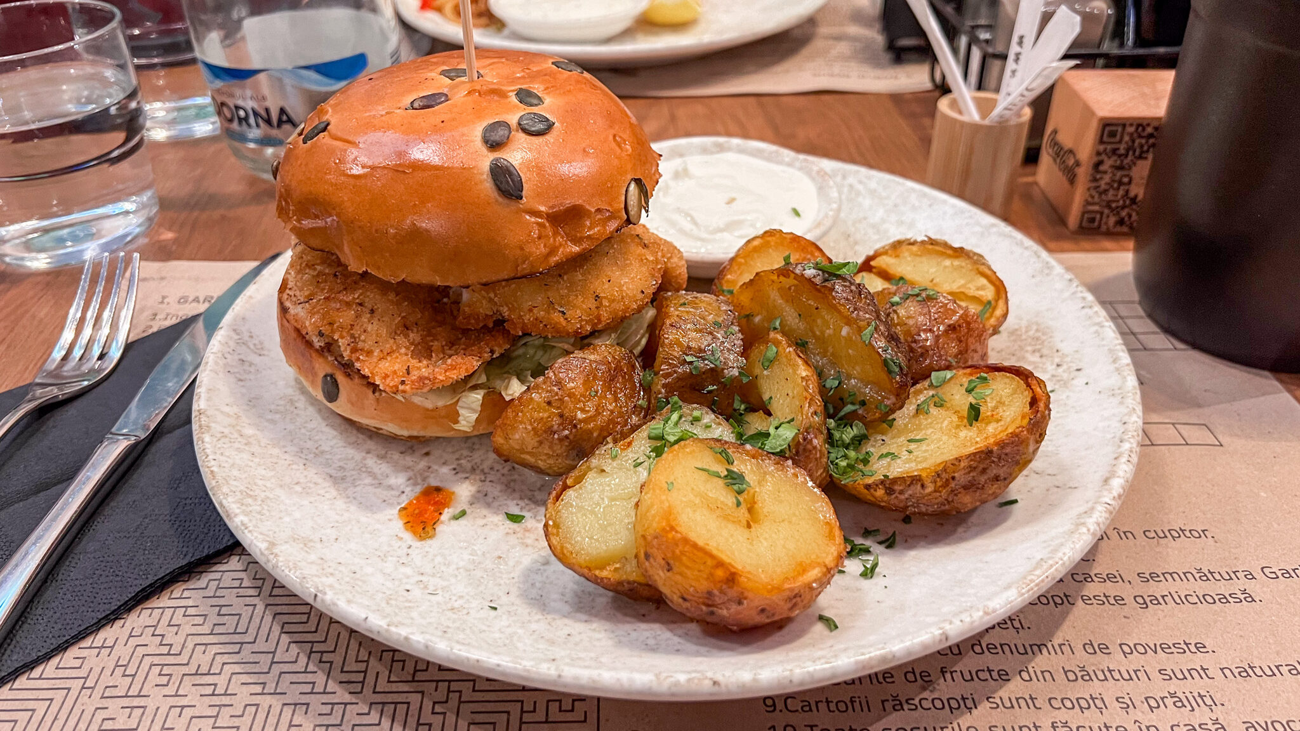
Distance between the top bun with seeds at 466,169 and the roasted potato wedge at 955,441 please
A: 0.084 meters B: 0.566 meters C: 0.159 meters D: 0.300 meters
C: 0.159 meters
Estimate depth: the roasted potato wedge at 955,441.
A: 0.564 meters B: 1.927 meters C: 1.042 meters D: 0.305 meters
D: 0.305 meters
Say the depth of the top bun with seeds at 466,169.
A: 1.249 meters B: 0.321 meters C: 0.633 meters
B: 0.321 meters
